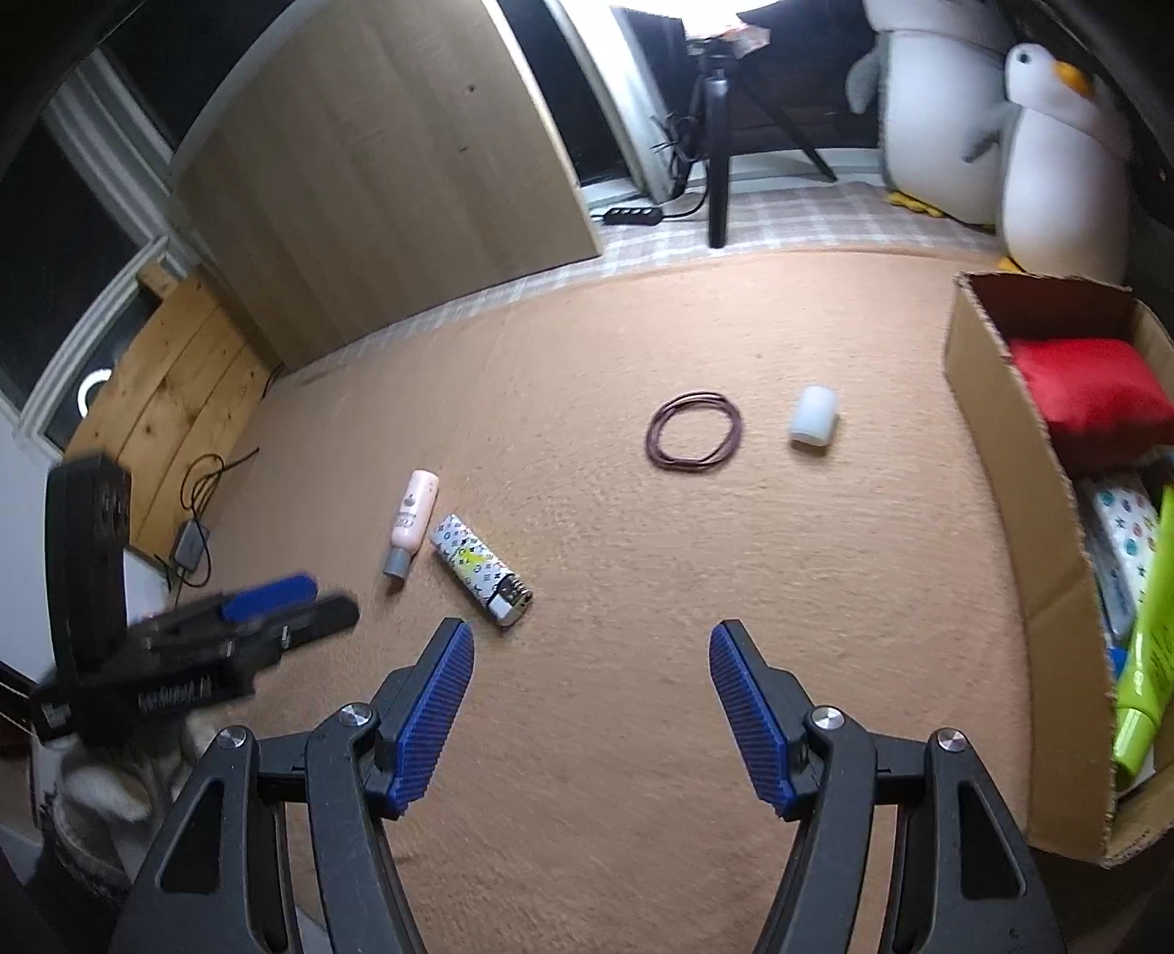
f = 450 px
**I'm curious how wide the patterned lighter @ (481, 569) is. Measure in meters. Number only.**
0.025

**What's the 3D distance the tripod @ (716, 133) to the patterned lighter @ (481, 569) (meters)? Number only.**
0.372

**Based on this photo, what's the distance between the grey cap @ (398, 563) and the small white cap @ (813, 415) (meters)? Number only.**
0.246

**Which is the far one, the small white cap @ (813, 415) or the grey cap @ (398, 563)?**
grey cap

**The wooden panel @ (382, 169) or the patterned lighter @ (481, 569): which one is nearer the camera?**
patterned lighter

